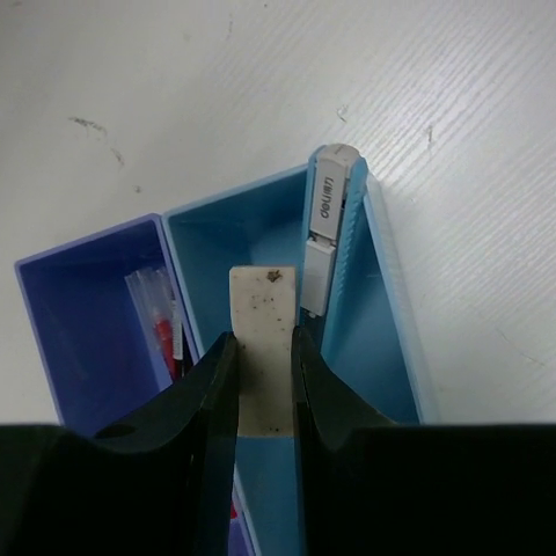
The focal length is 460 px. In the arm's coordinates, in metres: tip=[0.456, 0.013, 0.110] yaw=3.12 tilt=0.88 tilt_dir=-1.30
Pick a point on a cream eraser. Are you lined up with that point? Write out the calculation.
Cream eraser: pixel (262, 295)
Going straight down, the gripper lands at: (267, 340)
Error right in the picture ≈ 0.003 m
Error up in the picture ≈ 0.015 m
Picture right, in the arm's axes = (cos(yaw), sin(yaw)) = (cos(3.12), sin(3.12)) = (-1.000, 0.022)
Picture up, in the arm's axes = (-sin(yaw), cos(yaw)) = (-0.022, -1.000)
Move = error right * picture right + error up * picture up = 0.003 * (-1.000, 0.022) + 0.015 * (-0.022, -1.000) = (-0.003, -0.015) m
Goal = tip + move = (0.456, 0.013) + (-0.003, -0.015) = (0.453, -0.002) m
Distance to move = sqrt((-0.003)^2 + (-0.015)^2) = 0.015 m
Lined up (within 0.02 m)? 0.015 < 0.02, so yes
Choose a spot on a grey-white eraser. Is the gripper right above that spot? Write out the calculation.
Grey-white eraser: pixel (264, 353)
Going straight down, the gripper lands at: (267, 340)
Error right in the picture ≈ 0.003 m
Error up in the picture ≈ -0.003 m
Picture right, in the arm's axes = (cos(yaw), sin(yaw)) = (cos(3.12), sin(3.12)) = (-1.000, 0.022)
Picture up, in the arm's axes = (-sin(yaw), cos(yaw)) = (-0.022, -1.000)
Move = error right * picture right + error up * picture up = 0.003 * (-1.000, 0.022) + (-0.003) * (-0.022, -1.000) = (-0.003, 0.003) m
Goal = tip + move = (0.456, 0.013) + (-0.003, 0.003) = (0.453, 0.016) m
Distance to move = sqrt((-0.003)^2 + 0.003^2) = 0.004 m
Lined up (within 0.02 m)? 0.004 < 0.02, so yes
